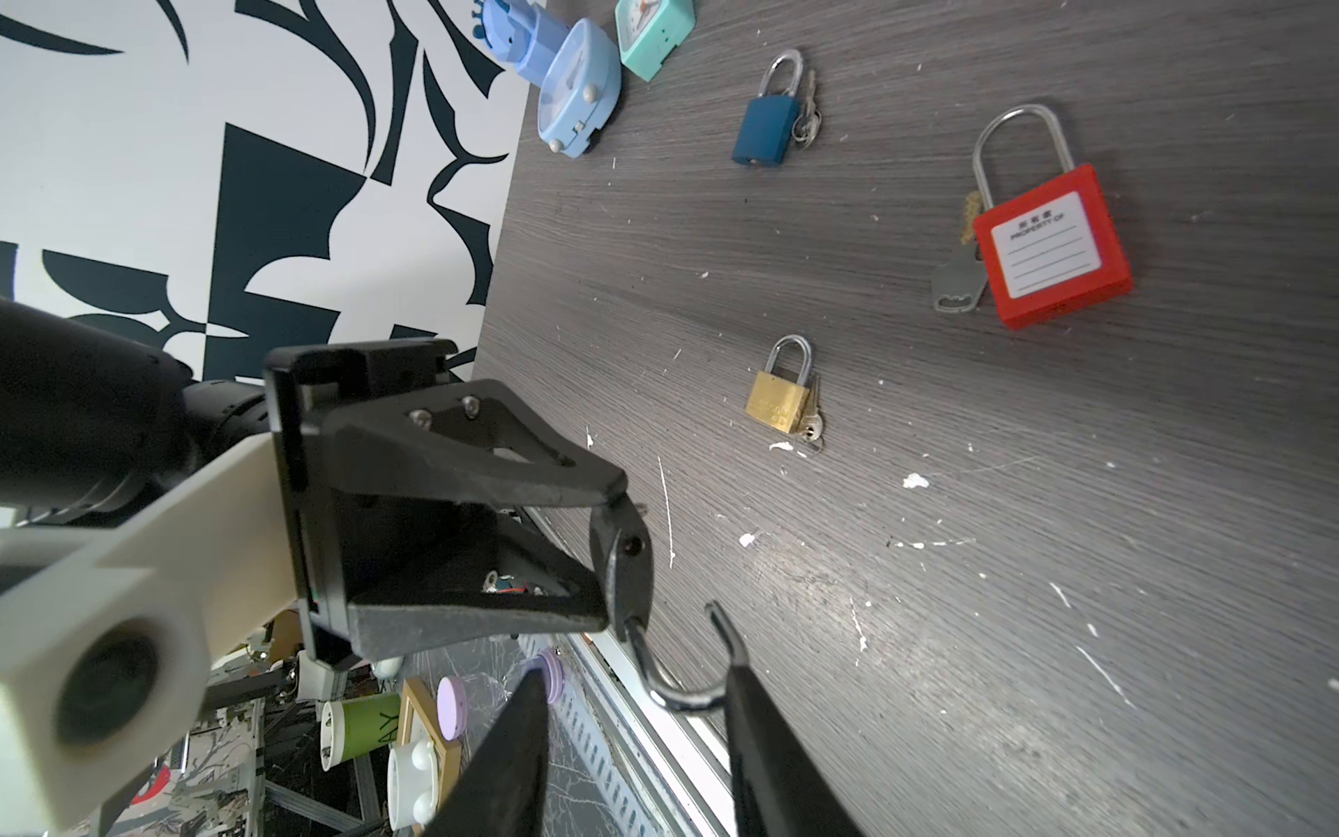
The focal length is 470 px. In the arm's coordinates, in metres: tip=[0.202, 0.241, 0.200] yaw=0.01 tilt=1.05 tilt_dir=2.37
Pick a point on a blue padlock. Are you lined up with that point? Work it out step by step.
Blue padlock: pixel (761, 134)
Going straight down, the gripper lands at: (635, 691)
Offset right in the picture ≈ -0.071 m (measured parallel to the ground, though from here the point appears right of the landing spot)
Offset up in the picture ≈ 0.257 m
Picture right, in the arm's axes = (cos(yaw), sin(yaw)) = (cos(0.01), sin(0.01)) = (1.000, 0.010)
Picture up, in the arm's axes = (-sin(yaw), cos(yaw)) = (-0.010, 1.000)
Move = offset right × picture right + offset up × picture up = -0.071 × (1.000, 0.010) + 0.257 × (-0.010, 1.000) = (-0.074, 0.256) m
Goal = tip + move = (0.202, 0.241) + (-0.074, 0.256) = (0.128, 0.497) m
Length of the move = √((-0.074)² + 0.256²) = 0.266 m
Lined up (within 0.02 m)? 0.266 ≥ 0.02, so no
